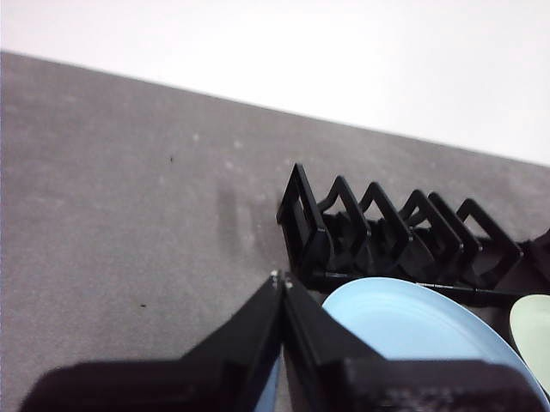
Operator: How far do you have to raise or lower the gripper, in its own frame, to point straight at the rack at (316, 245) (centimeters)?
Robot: Down by 8.3 centimeters.
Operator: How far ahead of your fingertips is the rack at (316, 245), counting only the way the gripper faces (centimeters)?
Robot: ~20.1 centimeters.
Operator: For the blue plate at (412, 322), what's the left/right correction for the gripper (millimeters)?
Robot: Right by 130 millimeters.
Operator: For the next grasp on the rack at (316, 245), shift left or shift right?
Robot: Right.
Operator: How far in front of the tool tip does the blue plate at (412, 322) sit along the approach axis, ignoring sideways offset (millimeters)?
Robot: ~207 millimeters.
